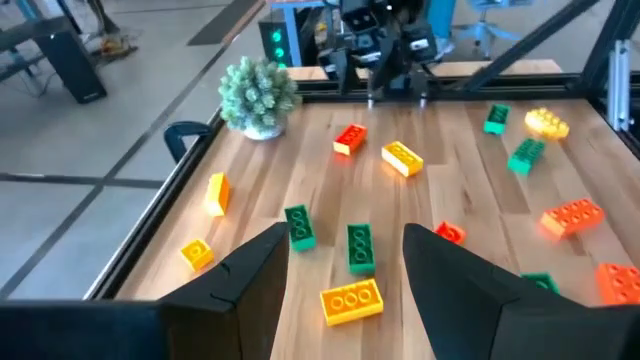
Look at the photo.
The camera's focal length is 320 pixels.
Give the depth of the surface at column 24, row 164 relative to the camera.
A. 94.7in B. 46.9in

A

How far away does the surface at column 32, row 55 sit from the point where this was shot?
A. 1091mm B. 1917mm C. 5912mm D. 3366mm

D

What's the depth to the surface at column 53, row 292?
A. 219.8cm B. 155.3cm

B

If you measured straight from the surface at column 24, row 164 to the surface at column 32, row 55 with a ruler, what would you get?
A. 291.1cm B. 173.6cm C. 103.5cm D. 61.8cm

B

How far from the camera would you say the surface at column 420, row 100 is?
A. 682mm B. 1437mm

A

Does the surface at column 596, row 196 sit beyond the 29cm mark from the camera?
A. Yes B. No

A

